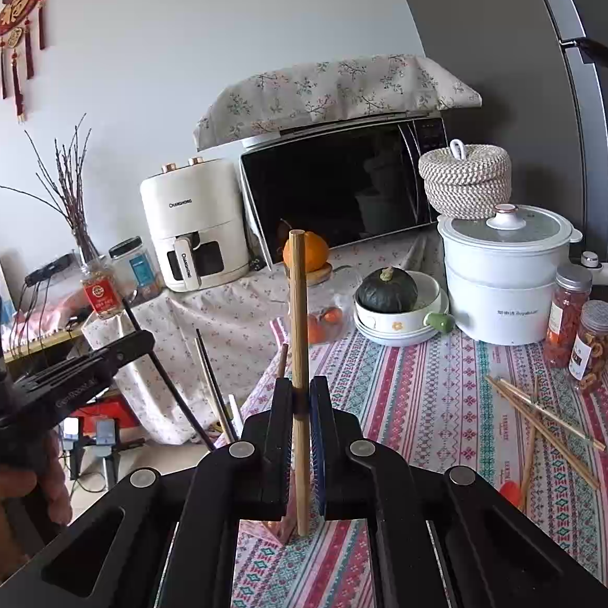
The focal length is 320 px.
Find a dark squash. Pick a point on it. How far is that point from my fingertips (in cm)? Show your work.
Where the fingertips would meet: at (305, 393), depth ≈ 12.9 cm
Dark squash: at (389, 291), depth ≈ 50.8 cm
Ahead = object depth - fingertip depth = 50.8 - 12.9 = 37.9 cm
Right of the fingertips ≈ 13.8 cm
Down from the fingertips ≈ -5.7 cm
Total distance = sqrt(ahead^2 + right^2 + down^2) = sqrt(37.9^2 + 13.8^2 + (-5.7)^2) = 40.7 cm
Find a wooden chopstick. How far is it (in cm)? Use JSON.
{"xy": [504, 393], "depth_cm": 36.0}
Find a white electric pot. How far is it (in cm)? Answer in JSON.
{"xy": [502, 261], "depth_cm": 37.1}
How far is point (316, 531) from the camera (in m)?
0.284
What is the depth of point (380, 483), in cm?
6.5
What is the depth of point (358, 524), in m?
0.281
